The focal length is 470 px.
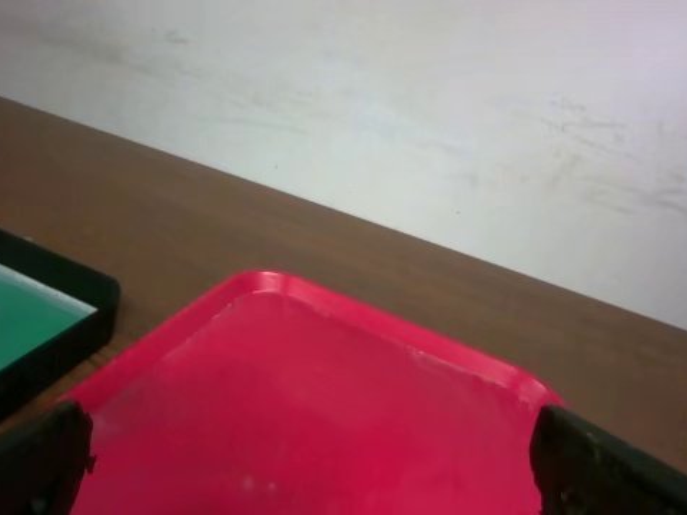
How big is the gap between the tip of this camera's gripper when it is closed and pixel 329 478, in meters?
0.21

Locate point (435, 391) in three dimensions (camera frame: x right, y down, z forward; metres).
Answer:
(0.072, 0.106, 0.375)

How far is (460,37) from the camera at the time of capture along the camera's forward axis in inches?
21.25

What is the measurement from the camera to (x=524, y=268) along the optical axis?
0.62 m

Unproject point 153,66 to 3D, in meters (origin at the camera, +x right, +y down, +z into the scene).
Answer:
(-0.289, -0.291, 0.683)

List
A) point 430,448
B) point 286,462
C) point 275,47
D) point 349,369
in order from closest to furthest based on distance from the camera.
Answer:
point 286,462, point 430,448, point 349,369, point 275,47

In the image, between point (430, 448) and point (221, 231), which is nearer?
point (430, 448)

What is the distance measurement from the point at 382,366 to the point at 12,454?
1.095 ft

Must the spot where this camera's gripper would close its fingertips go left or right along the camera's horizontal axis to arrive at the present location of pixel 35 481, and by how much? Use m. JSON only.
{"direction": "left", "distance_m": 0.045}

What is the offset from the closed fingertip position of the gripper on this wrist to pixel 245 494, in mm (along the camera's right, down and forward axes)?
(-48, 100, 164)

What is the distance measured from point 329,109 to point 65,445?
1.925 feet

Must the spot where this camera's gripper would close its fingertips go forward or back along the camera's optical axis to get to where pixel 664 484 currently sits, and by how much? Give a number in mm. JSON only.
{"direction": "back", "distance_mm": 29}

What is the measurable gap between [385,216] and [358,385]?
335 mm

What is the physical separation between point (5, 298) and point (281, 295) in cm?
22.8

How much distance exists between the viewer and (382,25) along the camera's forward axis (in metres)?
0.56

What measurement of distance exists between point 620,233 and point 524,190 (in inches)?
4.61

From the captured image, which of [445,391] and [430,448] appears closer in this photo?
[430,448]

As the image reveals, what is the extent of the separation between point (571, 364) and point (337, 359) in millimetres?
239

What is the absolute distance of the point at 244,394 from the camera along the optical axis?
32.3 centimetres

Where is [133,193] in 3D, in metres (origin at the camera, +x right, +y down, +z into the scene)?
(-0.268, -0.081, 0.573)

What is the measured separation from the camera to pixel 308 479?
276 millimetres

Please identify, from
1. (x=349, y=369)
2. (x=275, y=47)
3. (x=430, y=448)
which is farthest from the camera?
(x=275, y=47)

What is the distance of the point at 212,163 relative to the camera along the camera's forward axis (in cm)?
71.2

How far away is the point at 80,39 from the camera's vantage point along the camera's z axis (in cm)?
70.8

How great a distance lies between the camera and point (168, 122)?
0.71 metres

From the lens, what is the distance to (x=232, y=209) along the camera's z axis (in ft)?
1.95

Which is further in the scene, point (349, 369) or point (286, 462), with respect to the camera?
point (349, 369)
